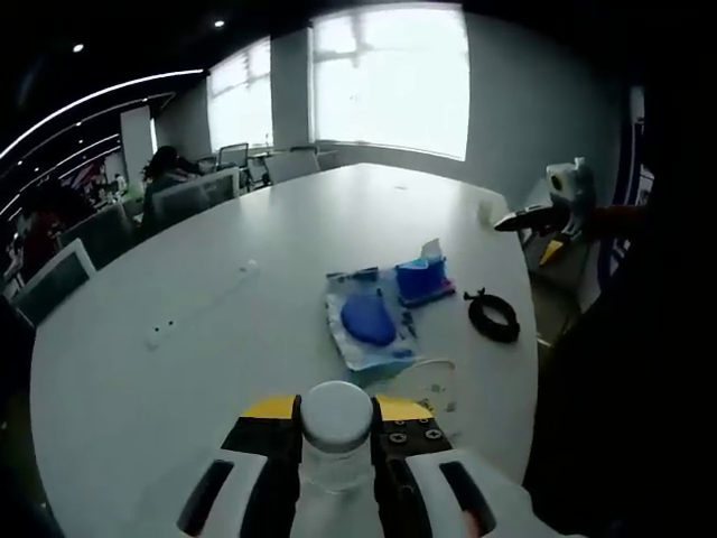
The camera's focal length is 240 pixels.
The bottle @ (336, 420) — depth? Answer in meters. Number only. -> 0.085
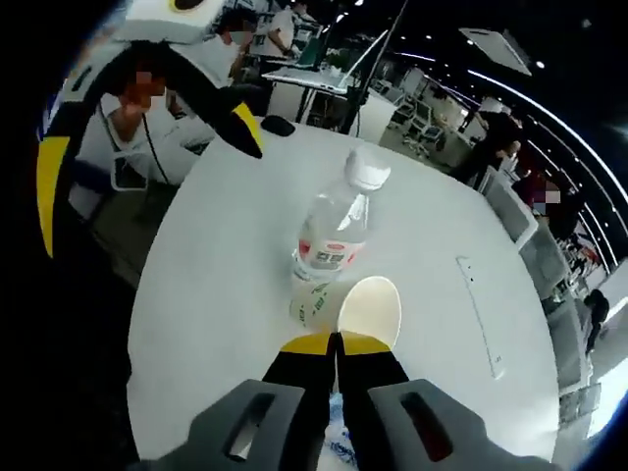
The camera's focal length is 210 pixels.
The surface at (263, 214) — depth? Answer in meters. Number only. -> 0.325
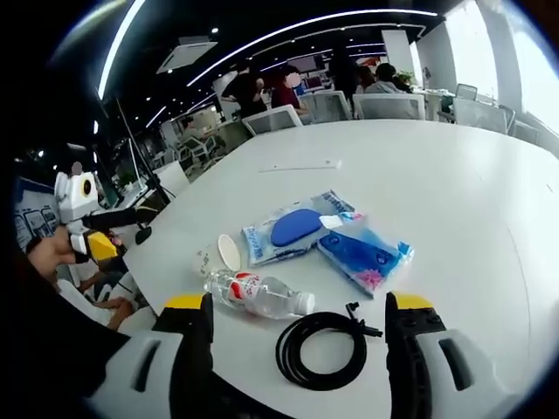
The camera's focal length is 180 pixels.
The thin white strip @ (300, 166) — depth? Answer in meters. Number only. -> 0.641
